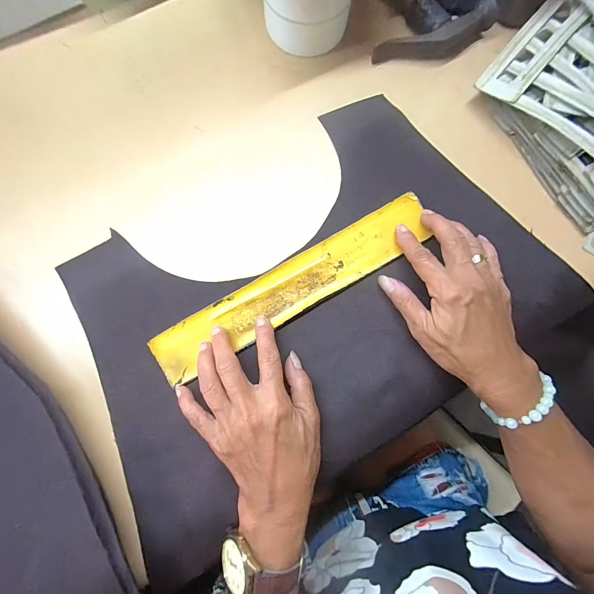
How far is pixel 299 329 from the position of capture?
0.890 feet

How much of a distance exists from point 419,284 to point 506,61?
0.245m

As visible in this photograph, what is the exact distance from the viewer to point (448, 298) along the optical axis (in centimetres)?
24.1

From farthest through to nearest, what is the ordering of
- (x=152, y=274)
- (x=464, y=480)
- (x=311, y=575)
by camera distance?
(x=464, y=480) > (x=311, y=575) > (x=152, y=274)

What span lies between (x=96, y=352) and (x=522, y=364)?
0.347 meters

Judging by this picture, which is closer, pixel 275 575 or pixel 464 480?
pixel 275 575

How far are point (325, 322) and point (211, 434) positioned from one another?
129mm

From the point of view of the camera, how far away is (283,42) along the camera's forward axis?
12.40 inches

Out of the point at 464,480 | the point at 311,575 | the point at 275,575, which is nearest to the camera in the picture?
the point at 275,575

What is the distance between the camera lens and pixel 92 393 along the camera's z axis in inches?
9.83

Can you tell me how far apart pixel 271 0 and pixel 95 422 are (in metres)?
0.409

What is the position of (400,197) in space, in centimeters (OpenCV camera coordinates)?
(9.8, -9.4, 29.3)

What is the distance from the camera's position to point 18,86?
307 millimetres

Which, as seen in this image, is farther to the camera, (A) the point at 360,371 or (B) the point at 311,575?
(B) the point at 311,575

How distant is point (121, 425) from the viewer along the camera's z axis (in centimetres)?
25.7

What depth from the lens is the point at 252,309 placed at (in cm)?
27.2

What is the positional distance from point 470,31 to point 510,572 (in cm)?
47.5

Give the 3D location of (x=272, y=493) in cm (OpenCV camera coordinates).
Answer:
(-1.7, 13.9, 21.6)

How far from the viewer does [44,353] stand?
24.3cm

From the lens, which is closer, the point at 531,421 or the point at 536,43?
the point at 531,421

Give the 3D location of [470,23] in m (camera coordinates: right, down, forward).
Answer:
(0.178, -0.280, 0.320)

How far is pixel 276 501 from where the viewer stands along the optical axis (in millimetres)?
216

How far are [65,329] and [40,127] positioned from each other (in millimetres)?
210
